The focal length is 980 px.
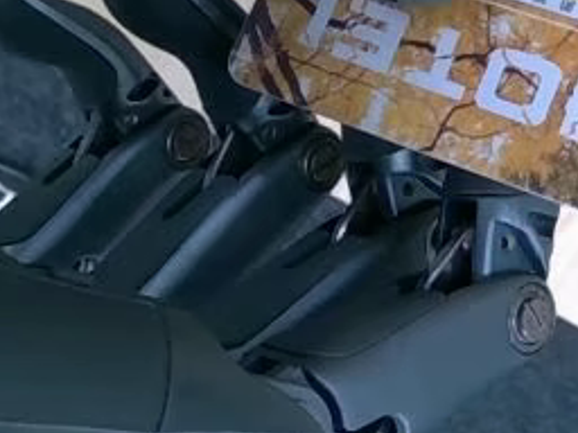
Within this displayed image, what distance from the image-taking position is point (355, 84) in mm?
133

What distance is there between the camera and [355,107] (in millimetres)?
133

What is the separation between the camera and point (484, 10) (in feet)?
0.42

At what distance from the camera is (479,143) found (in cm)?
12.8
